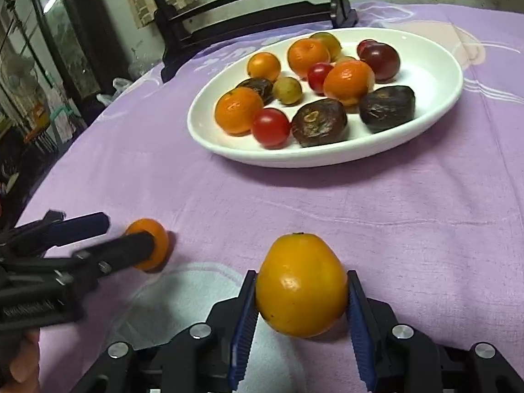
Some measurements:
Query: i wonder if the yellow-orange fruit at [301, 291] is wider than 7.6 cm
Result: no
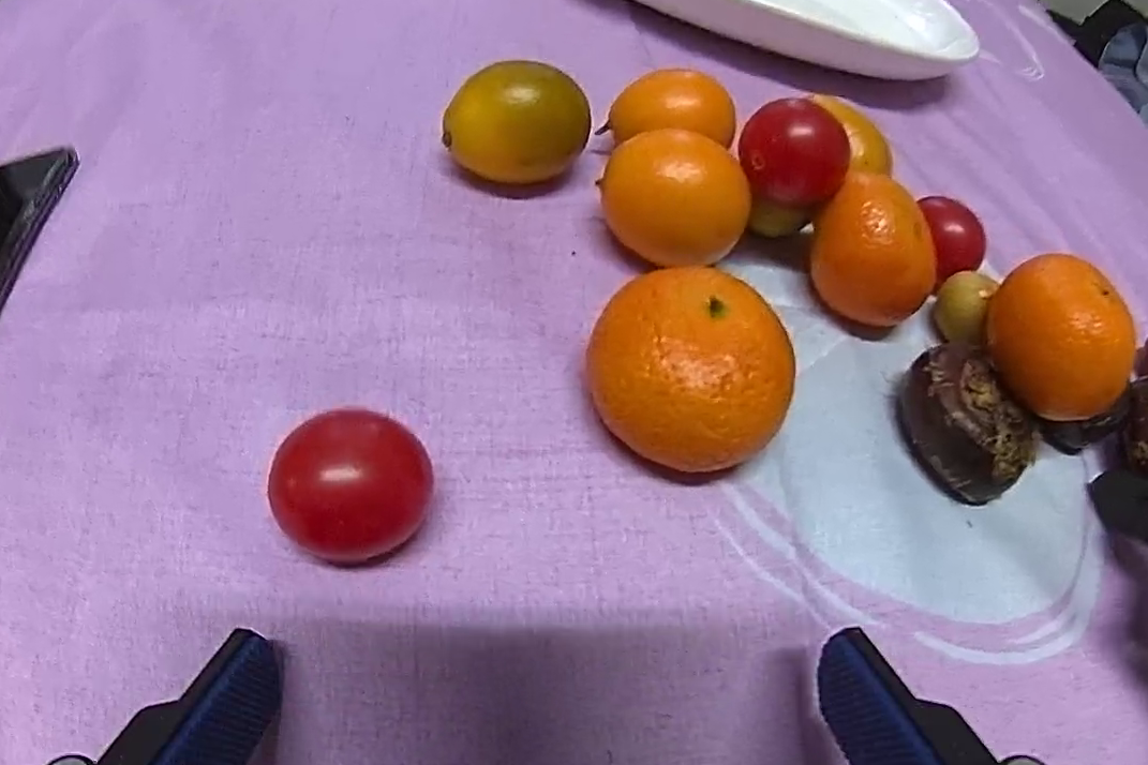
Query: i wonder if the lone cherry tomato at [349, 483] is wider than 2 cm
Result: yes
